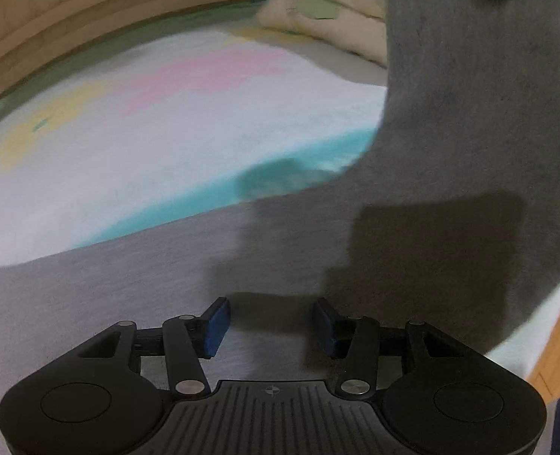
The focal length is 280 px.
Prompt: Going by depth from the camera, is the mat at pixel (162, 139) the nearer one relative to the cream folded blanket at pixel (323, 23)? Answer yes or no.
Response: Yes.

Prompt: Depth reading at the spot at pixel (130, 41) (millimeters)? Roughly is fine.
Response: Roughly 672 mm.

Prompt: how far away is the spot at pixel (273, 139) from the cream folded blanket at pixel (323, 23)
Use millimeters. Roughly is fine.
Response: Roughly 383 mm.

